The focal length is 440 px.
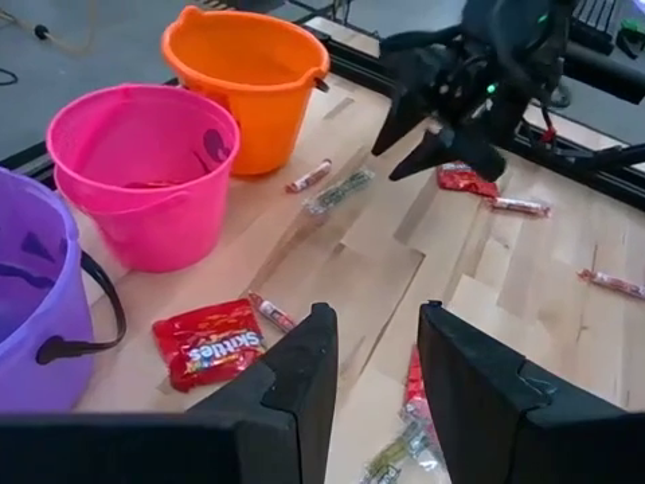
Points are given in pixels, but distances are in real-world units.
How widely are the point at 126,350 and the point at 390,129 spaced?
339 mm

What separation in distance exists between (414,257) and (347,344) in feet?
0.451

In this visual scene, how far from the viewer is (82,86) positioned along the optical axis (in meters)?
1.979

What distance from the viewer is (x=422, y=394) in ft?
1.187

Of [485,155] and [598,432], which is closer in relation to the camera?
[598,432]

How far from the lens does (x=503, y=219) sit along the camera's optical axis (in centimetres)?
53.8

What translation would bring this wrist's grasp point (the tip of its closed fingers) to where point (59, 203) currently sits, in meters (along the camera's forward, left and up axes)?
(0.161, 0.174, 0.043)

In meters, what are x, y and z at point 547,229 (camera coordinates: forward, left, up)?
(0.541, -0.287, 0.016)

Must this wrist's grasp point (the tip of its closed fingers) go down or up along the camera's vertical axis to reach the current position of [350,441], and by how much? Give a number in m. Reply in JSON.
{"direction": "down", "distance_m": 0.133}

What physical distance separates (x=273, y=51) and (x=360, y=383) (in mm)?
388

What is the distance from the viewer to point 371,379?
36.8 cm

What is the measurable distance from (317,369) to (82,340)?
0.820 feet

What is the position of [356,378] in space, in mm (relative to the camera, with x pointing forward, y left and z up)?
(366, -29, -116)

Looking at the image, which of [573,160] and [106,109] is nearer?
[106,109]

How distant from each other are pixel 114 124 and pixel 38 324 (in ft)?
0.802

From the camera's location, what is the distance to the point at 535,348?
41.6 cm

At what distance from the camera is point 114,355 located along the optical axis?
0.348 m

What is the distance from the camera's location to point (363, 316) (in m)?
0.409

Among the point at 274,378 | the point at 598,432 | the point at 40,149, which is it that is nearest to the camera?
the point at 598,432

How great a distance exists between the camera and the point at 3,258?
0.330m

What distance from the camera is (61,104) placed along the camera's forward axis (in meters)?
1.875

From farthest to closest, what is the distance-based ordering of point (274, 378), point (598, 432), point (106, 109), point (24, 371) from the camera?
point (106, 109) → point (24, 371) → point (274, 378) → point (598, 432)

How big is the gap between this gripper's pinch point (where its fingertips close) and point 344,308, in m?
0.307

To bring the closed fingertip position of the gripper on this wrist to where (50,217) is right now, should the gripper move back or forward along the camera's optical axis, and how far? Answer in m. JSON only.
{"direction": "forward", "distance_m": 0.176}

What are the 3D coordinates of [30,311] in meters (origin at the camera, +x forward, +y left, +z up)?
(0.345, 0.227, -0.054)

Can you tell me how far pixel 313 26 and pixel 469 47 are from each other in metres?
0.494

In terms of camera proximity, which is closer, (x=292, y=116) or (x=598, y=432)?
(x=598, y=432)
